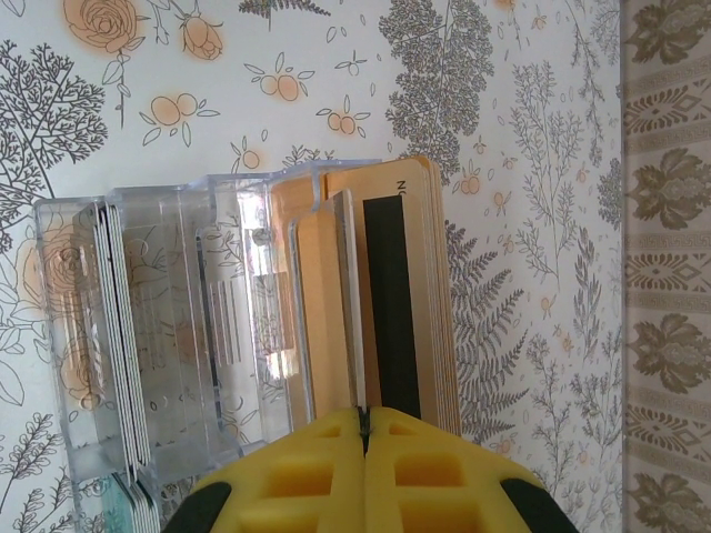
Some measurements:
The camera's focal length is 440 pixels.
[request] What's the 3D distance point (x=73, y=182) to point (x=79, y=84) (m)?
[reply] Approx. 0.040 metres
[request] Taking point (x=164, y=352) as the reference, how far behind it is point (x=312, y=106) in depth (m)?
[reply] Approx. 0.034 metres
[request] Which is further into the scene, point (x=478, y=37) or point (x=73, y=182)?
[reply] Point (x=478, y=37)
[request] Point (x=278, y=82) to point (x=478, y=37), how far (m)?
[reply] Approx. 0.148 metres
